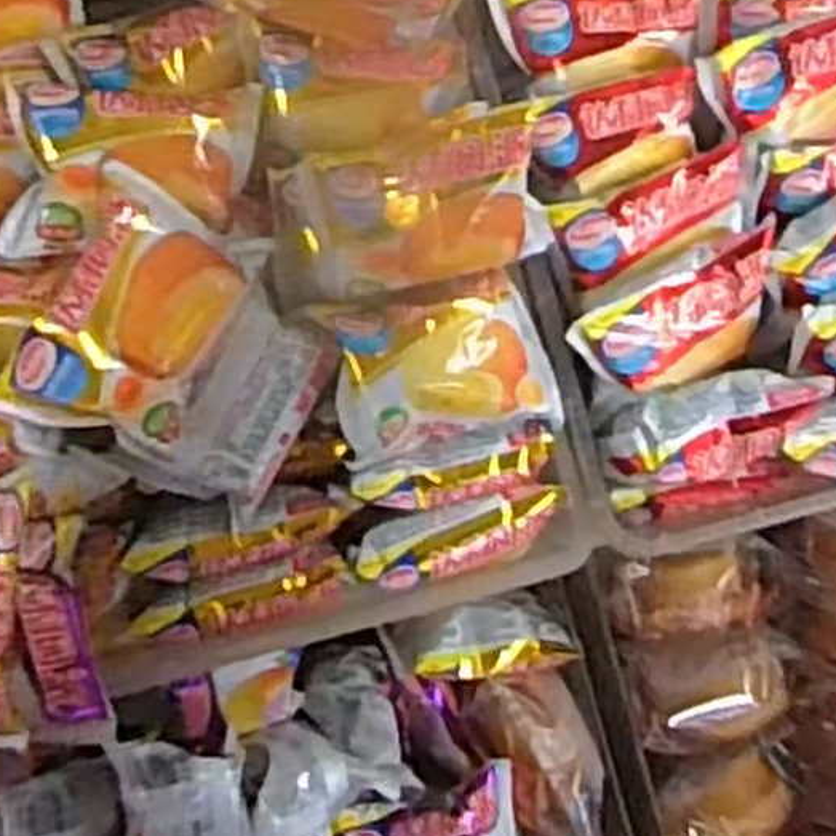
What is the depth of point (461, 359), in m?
0.52
